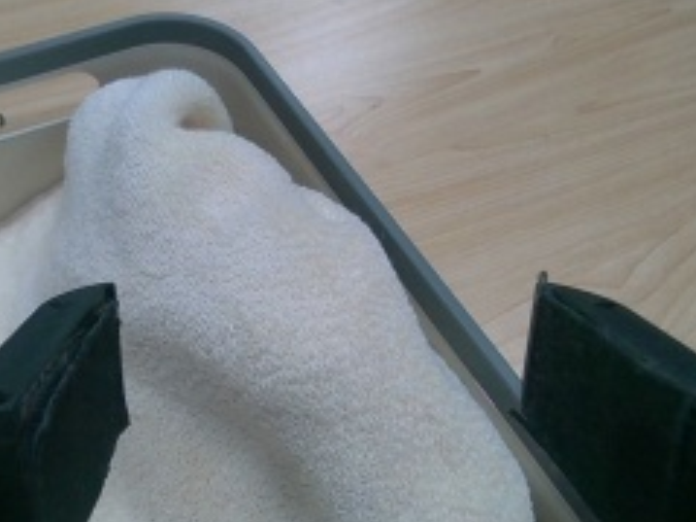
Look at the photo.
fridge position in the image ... no fridge in this image
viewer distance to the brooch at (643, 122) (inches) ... no brooch in this image
the towel at (254, 377) distance from viewpoint (inches) ... 5.6
